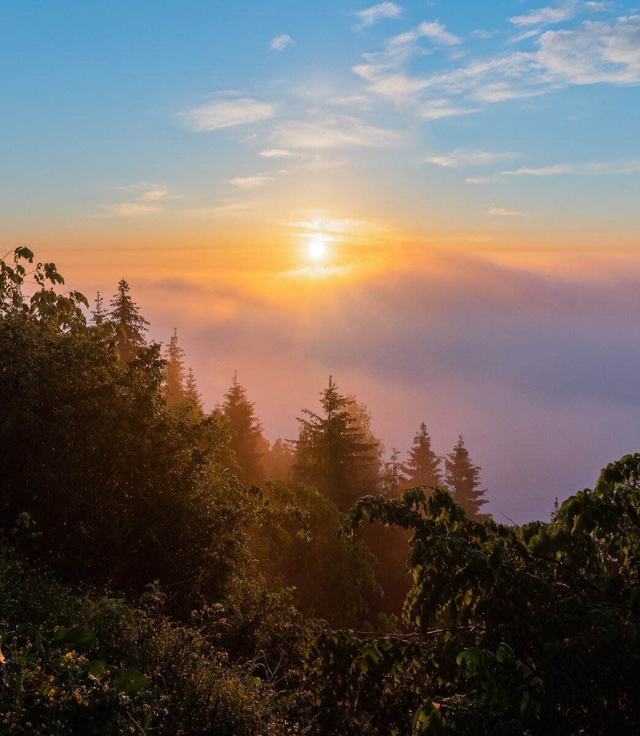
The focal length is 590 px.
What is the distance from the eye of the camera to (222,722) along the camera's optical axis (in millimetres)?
5094

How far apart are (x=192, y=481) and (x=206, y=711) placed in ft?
31.1

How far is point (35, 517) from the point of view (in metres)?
11.7

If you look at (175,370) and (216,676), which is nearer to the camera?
(216,676)

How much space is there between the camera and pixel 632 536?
5.70 metres

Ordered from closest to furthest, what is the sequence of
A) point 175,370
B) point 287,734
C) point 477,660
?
point 477,660 → point 287,734 → point 175,370

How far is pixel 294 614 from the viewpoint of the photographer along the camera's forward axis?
501 inches

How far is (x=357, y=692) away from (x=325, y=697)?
0.32 metres

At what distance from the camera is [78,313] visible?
15.4 metres

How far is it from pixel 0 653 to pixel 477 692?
3.47 meters

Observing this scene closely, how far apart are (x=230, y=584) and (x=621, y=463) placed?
9.69 m

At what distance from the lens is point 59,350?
13.5 m

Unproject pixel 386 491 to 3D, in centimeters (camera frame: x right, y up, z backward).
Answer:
(570, -1058, -5066)

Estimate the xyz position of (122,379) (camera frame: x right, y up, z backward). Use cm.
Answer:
(-493, -30, -1473)

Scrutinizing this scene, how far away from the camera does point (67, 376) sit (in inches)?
525

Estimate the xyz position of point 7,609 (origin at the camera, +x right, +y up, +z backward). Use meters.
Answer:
(-3.27, -2.53, -6.18)

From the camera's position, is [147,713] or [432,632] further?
[432,632]

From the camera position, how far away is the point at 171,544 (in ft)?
42.5

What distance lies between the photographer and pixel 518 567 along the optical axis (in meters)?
5.75

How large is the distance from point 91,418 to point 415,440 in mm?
58371

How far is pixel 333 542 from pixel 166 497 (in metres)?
18.0

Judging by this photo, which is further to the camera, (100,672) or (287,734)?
(287,734)

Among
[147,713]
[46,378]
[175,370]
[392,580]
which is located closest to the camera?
[147,713]
